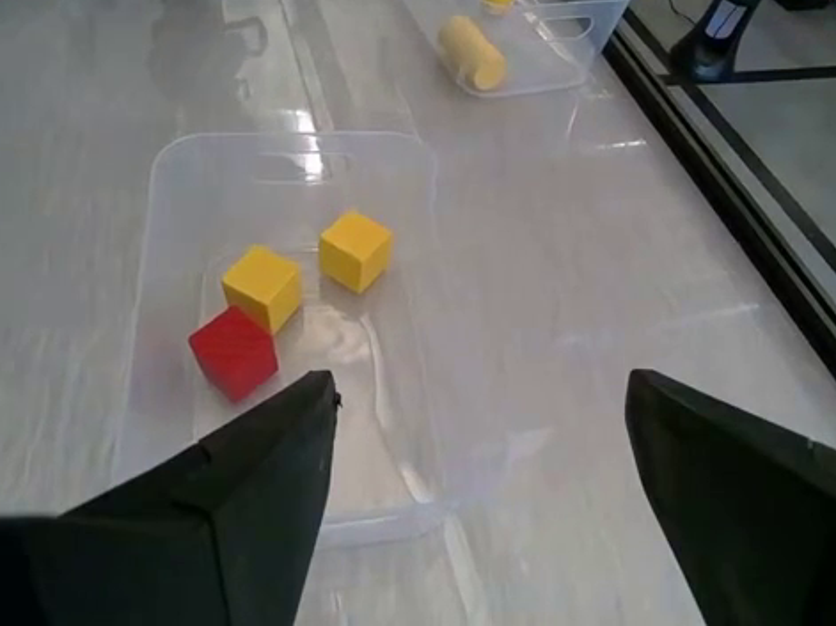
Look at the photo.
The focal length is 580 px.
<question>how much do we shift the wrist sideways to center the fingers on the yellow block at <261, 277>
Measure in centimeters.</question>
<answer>Left: 9.5 centimeters.</answer>
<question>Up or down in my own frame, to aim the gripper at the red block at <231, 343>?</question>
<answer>Down.</answer>
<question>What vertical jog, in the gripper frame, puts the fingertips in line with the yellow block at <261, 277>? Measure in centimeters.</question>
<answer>Down: 3.4 centimeters.</answer>
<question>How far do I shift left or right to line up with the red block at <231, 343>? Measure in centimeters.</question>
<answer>Left: 10.3 centimeters.</answer>
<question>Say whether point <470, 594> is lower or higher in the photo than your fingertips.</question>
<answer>Lower.</answer>
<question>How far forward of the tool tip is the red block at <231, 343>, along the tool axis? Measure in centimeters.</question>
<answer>Approx. 15.6 centimeters.</answer>
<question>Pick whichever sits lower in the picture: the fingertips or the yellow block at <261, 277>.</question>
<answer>The fingertips.</answer>
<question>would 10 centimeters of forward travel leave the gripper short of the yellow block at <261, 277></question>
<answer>Yes.</answer>
